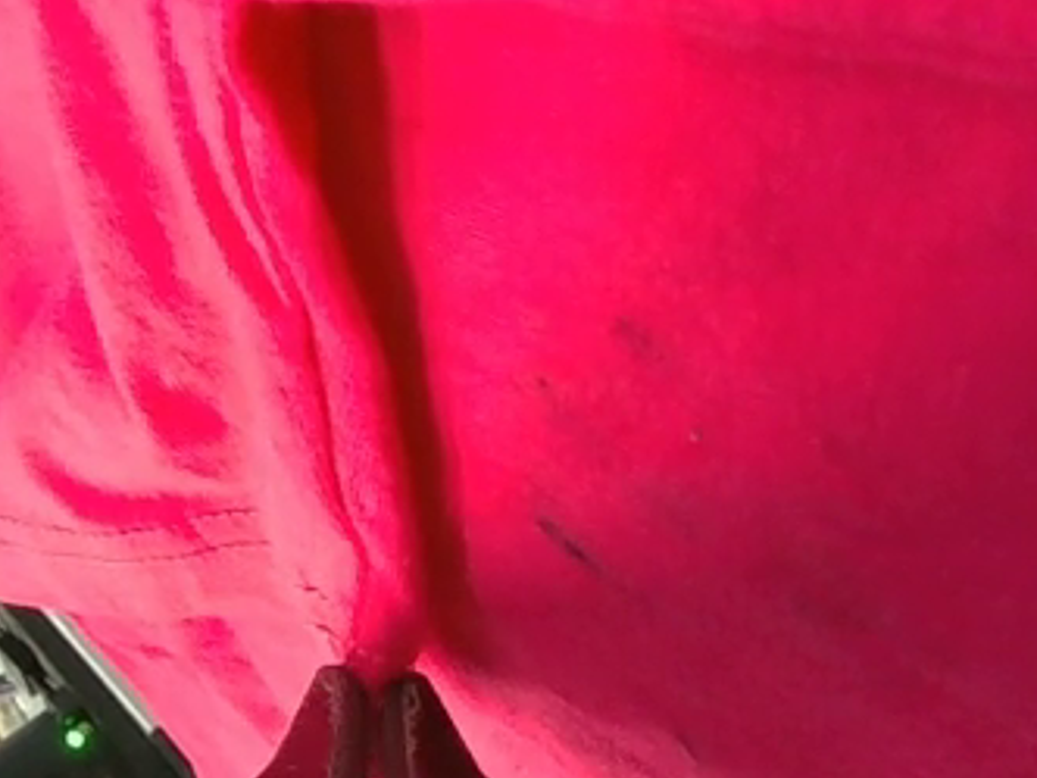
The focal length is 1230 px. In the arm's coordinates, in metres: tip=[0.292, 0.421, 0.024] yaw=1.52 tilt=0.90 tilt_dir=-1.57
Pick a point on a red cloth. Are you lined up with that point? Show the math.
Red cloth: pixel (785, 392)
Where the gripper would land if lowered vertically: (429, 650)
Gap right in the picture ≈ 0.034 m
Gap up in the picture ≈ 0.073 m
Picture right, in the arm's axes = (cos(yaw), sin(yaw)) = (cos(1.52), sin(1.52)) = (0.051, 0.999)
Picture up, in the arm's axes = (-sin(yaw), cos(yaw)) = (-0.999, 0.051)
Move = gap right × picture right + gap up × picture up = 0.034 × (0.051, 0.999) + 0.073 × (-0.999, 0.051) = (-0.071, 0.038) m
Goal = tip + move = (0.292, 0.421) + (-0.071, 0.038) = (0.221, 0.459) m
Length of the move = √((-0.071)² + 0.038²) = 0.081 m
Lined up (within 0.02 m)? 0.081 ≥ 0.02, so no
